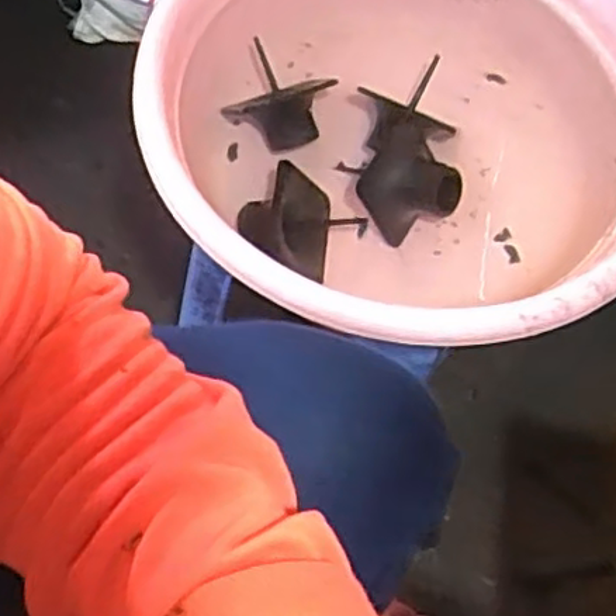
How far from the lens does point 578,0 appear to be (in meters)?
0.75

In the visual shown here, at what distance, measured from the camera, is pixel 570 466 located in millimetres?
1115

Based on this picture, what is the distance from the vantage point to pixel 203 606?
23.5 centimetres

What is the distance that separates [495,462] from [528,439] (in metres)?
0.05

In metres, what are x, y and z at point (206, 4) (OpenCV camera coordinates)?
(-0.086, -0.256, 0.707)

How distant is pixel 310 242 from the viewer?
72.2 cm

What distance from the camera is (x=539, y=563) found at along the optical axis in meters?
1.09

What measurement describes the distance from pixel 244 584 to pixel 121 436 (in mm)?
62

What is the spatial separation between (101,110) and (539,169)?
2.853ft

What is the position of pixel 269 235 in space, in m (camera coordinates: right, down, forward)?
(-0.032, -0.060, 0.695)

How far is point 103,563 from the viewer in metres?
0.25

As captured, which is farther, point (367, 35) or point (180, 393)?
point (367, 35)

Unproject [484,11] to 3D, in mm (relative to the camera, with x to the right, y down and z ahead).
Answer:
(161, -273, 790)

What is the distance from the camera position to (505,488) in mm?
1143

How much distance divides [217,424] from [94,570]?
6.0cm

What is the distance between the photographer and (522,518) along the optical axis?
111.9 cm

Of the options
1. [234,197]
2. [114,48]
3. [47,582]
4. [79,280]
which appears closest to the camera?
[47,582]

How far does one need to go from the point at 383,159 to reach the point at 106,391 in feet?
1.59

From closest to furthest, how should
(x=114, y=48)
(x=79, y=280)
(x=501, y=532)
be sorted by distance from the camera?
(x=79, y=280)
(x=501, y=532)
(x=114, y=48)

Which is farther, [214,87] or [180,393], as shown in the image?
[214,87]

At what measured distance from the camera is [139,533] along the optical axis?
249 millimetres

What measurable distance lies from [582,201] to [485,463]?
1.663 feet
